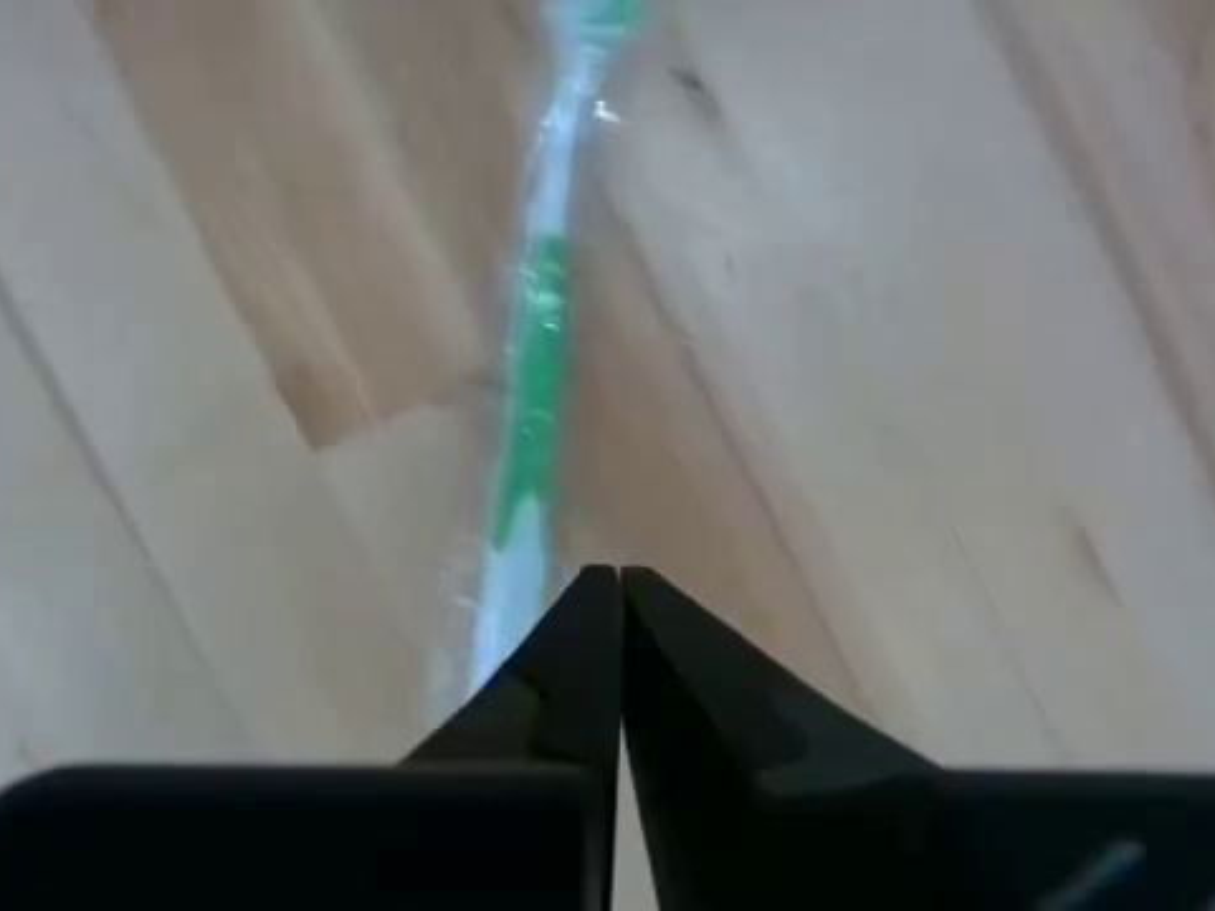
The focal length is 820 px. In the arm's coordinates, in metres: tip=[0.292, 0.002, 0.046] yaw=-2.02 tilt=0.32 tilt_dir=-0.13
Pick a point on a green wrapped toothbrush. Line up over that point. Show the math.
Green wrapped toothbrush: pixel (537, 416)
Going straight down, the gripper lands at: (621, 536)
Error right in the picture ~ -0.016 m
Error up in the picture ~ 0.024 m
Picture right, in the arm's axes = (cos(yaw), sin(yaw)) = (cos(-2.02), sin(-2.02)) = (-0.434, -0.901)
Picture up, in the arm's axes = (-sin(yaw), cos(yaw)) = (0.901, -0.434)
Move = error right * picture right + error up * picture up = -0.016 * (-0.434, -0.901) + 0.024 * (0.901, -0.434) = (0.029, 0.004) m
Target = tip + move = (0.292, 0.002) + (0.029, 0.004) = (0.321, 0.006) m
Distance to move = sqrt(0.029**2 + 0.004**2) = 0.029 m
Lined up already (within 0.02 m)? 0.029 >= 0.02, so no
